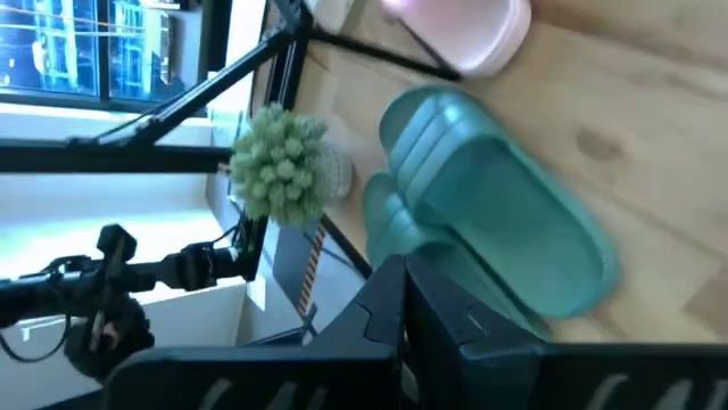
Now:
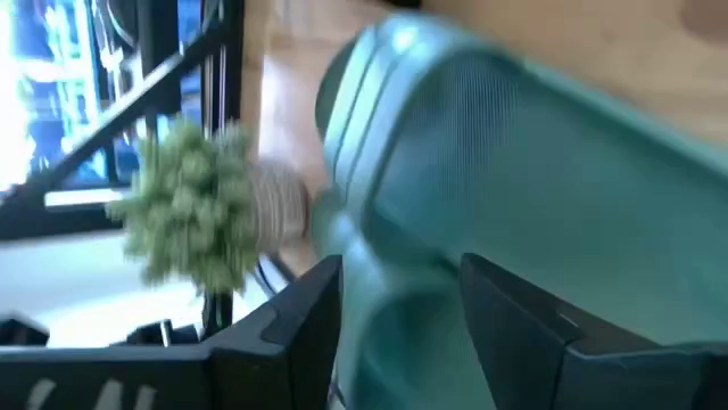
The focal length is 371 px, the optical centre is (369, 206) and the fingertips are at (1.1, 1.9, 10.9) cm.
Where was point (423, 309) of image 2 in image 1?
[437, 251]
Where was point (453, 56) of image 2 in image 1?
[479, 137]
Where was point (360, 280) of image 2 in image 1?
[405, 232]
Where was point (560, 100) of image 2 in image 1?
[519, 165]
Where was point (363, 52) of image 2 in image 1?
[426, 112]
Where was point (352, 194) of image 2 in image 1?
[409, 187]
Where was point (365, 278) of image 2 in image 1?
[409, 231]
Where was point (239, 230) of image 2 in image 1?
[317, 191]
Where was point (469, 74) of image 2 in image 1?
[482, 146]
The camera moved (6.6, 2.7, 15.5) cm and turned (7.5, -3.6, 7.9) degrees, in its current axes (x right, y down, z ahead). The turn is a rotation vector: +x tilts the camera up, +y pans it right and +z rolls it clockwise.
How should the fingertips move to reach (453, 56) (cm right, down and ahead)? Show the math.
In image 1: (479, 137)
Lens distortion: small
With the camera's turn undone = (479, 137) rotated by (-7.5, 3.6, -7.9) degrees = (495, 169)
Shift in y = 169 - 56 = 113 px
Pixels from centre = 169 - 206 = -37 px
Depth = (focal length * move down - pixels from centre * move ahead) / shift = (371 * 2.7 - (-37) * 15.5) / 113 = (1001.7 - (-573.5)) / 113 = 1575.2 / 113 = 13.9 cm
Right of the camera = (x - centre x) * depth / focal length = (453 - 369) * 13.9 / 371 = 3.1 cm
Down from the camera = (y - centre y) * depth / focal length = (56 - 206) * 13.9 / 371 = -5.6 cm
From the fingertips = (right, down, depth) - fingertips = (3.1, -5.6, 13.9) - (1.1, 1.9, 10.9) = (2.0, -7.5, 3.0) cm
Would closing now pinch that exact spot? no
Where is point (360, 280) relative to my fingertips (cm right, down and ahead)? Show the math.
In image 1: (405, 232)
Lens distortion: small
With the camera's turn undone = (405, 232) rotated by (-7.5, 3.6, -7.9) degrees = (436, 275)
Shift in x = 436 - 360 = 76 px
Pixels from centre = 436 - 369 = 67 px
Depth = (focal length * move right - pixels from centre * move ahead) / shift = (371 * 6.6 - 67 * 15.5) / 76 = (2448.6 - 1038.5) / 76 = 1410.1 / 76 = 18.6 cm
Right of the camera = (x - centre x) * depth / focal length = (360 - 369) * 18.6 / 371 = -0.5 cm
Down from the camera = (y - centre y) * depth / focal length = (280 - 206) * 18.6 / 371 = 3.7 cm
From the fingertips = (right, down, depth) - fingertips = (-0.5, 3.7, 18.6) - (1.1, 1.9, 10.9) = (-1.6, 1.8, 7.7) cm
Would closing now pinch that exact spot? no
